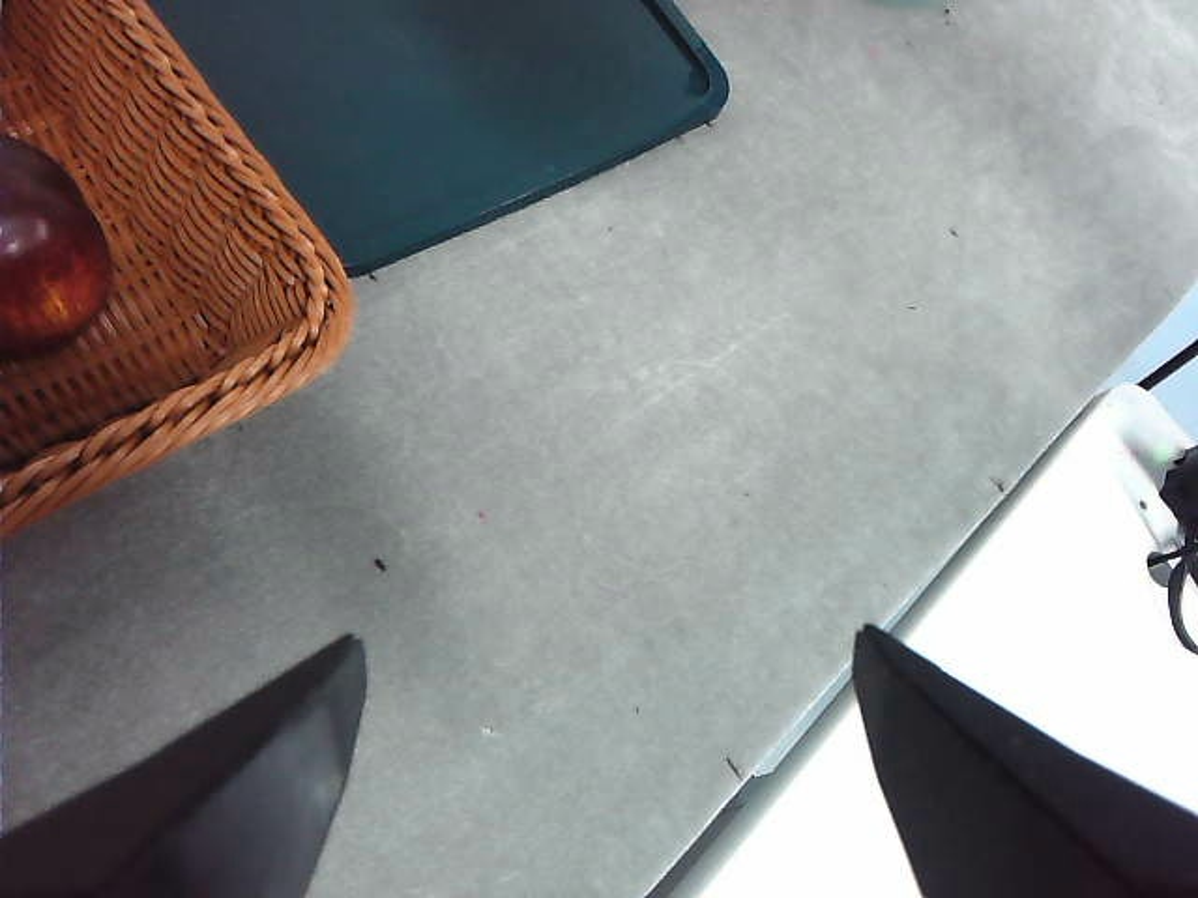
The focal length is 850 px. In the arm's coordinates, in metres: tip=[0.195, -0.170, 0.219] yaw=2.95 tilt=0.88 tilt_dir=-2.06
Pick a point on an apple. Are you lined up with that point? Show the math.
Apple: at (57, 262)
Spot straight below the gripper: (425, 787)
Gap right in the picture ≈ -0.129 m
Gap up in the picture ≈ 0.135 m
Picture right, in the arm's axes = (cos(yaw), sin(yaw)) = (cos(2.95), sin(2.95)) = (-0.982, 0.190)
Picture up, in the arm's axes = (-sin(yaw), cos(yaw)) = (-0.190, -0.982)
Move = gap right * picture right + gap up * picture up = -0.129 * (-0.982, 0.190) + 0.135 * (-0.190, -0.982) = (0.101, -0.157) m
Target = tip + move = (0.195, -0.170) + (0.101, -0.157) = (0.296, -0.327) m
Distance to move = sqrt(0.101^2 + (-0.157)^2) = 0.187 m
Lined up (within 0.02 m)? 0.187 >= 0.02, so no
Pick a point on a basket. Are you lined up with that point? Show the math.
Basket: at (231, 309)
Spot straight below the gripper: (425, 787)
Gap right in the picture ≈ -0.087 m
Gap up in the picture ≈ 0.152 m
Picture right, in the arm's axes = (cos(yaw), sin(yaw)) = (cos(2.95), sin(2.95)) = (-0.982, 0.190)
Picture up, in the arm's axes = (-sin(yaw), cos(yaw)) = (-0.190, -0.982)
Move = gap right * picture right + gap up * picture up = -0.087 * (-0.982, 0.190) + 0.152 * (-0.190, -0.982) = (0.057, -0.166) m
Target = tip + move = (0.195, -0.170) + (0.057, -0.166) = (0.252, -0.336) m
Distance to move = sqrt(0.057^2 + (-0.166)^2) = 0.176 m
Lined up (within 0.02 m)? 0.176 >= 0.02, so no
